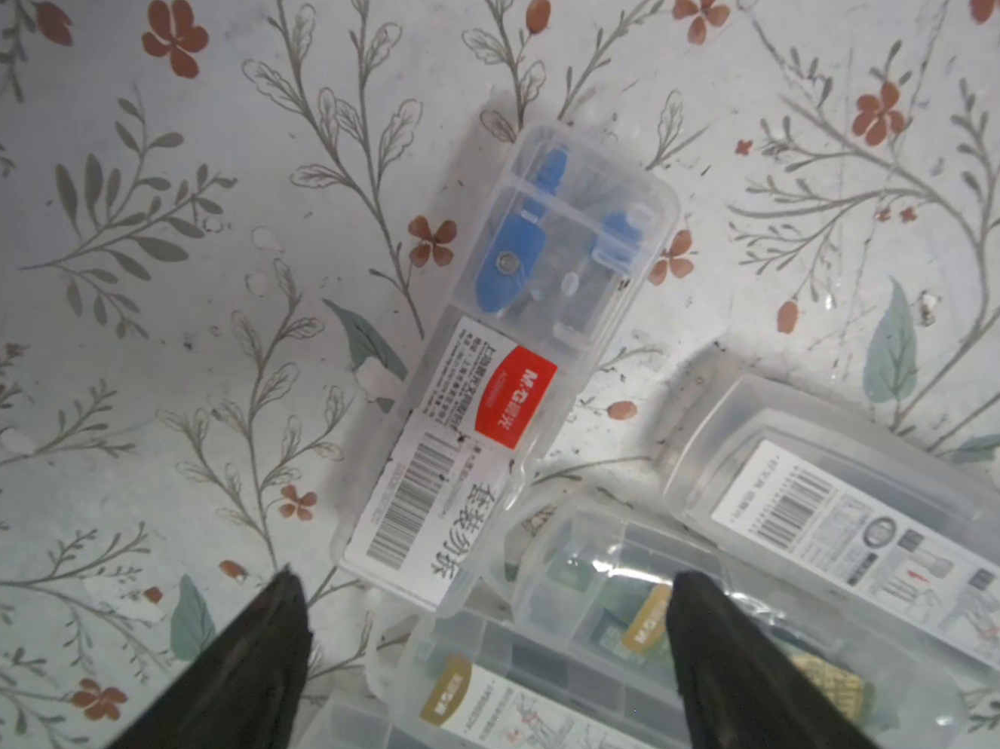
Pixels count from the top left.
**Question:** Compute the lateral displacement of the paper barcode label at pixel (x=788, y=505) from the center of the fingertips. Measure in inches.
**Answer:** 2.8 in right

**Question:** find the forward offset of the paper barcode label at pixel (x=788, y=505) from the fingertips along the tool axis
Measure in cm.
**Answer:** 3.2 cm

